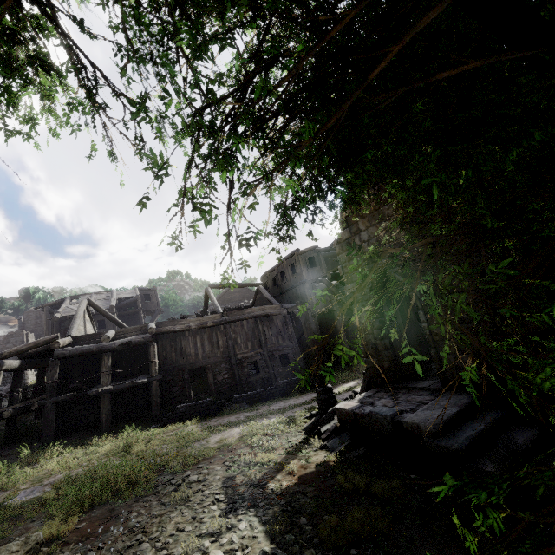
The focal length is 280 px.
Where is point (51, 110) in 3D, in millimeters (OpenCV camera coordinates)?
(-1282, -947, 1574)

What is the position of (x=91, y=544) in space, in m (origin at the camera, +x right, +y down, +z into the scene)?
(-3.64, 5.21, 5.43)

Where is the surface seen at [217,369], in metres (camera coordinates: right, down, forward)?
(-4.03, 6.18, 18.56)

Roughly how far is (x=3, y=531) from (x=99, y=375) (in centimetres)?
1074

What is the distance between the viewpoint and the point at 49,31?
1.05 m

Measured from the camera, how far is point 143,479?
7684 millimetres

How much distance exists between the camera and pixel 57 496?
757 centimetres

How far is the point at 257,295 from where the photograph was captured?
26.5m

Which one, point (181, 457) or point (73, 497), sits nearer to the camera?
point (73, 497)

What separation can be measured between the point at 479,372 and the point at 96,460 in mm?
11918

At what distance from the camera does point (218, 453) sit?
30.0 ft

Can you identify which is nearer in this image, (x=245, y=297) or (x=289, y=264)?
(x=289, y=264)

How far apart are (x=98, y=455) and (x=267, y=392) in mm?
8447

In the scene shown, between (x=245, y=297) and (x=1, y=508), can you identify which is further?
(x=245, y=297)

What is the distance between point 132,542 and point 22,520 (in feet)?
12.1

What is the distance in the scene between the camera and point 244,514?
570 centimetres

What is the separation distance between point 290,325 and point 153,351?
32.5 feet

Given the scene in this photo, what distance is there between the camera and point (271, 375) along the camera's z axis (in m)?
19.7

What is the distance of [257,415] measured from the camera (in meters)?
12.8

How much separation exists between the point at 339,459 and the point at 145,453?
703 centimetres

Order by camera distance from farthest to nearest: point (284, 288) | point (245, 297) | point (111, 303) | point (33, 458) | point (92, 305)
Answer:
point (245, 297), point (111, 303), point (284, 288), point (92, 305), point (33, 458)

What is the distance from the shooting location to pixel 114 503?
6863 millimetres

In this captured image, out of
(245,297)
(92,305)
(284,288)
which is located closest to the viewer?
(92,305)
